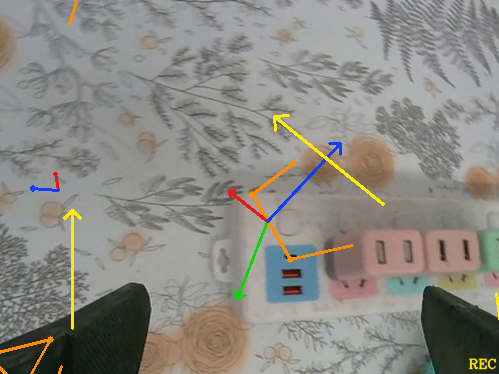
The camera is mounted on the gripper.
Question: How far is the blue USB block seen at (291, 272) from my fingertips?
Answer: 12 cm.

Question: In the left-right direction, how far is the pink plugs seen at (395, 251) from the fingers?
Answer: Right: 6 cm.

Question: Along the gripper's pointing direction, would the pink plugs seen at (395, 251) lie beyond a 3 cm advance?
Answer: Yes.

